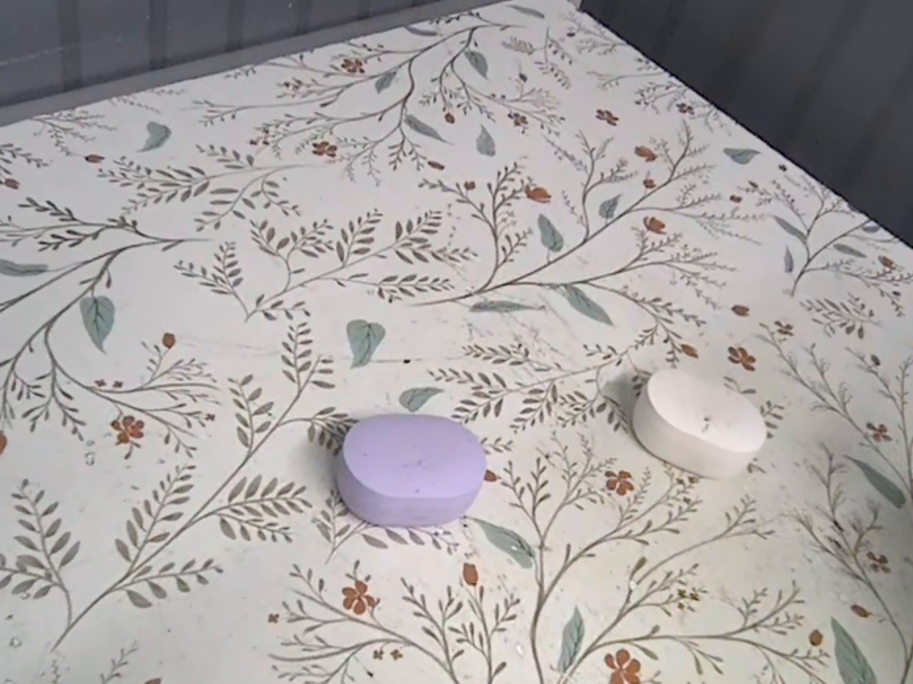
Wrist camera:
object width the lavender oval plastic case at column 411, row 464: 59 millimetres
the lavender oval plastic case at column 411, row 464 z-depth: 349 millimetres
